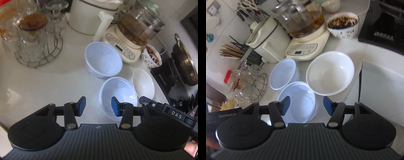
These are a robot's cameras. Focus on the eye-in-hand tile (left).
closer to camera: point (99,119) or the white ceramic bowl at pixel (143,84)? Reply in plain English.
Of point (99,119) and the white ceramic bowl at pixel (143,84), the camera is closer to point (99,119).
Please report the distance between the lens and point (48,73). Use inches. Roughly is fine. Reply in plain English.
Along the camera's viewing axis, point (48,73) is 9 inches out.
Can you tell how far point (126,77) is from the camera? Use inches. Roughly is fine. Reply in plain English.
The estimated depth of point (126,77) from the camera is 13 inches.
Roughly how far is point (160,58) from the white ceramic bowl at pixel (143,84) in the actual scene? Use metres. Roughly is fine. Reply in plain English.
The segment joining point (160,58) and the white ceramic bowl at pixel (143,84) has a length of 0.19 metres.
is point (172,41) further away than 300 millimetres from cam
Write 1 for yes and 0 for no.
1
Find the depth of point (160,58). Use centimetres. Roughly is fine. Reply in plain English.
The distance from the camera to point (160,58) is 39 centimetres.
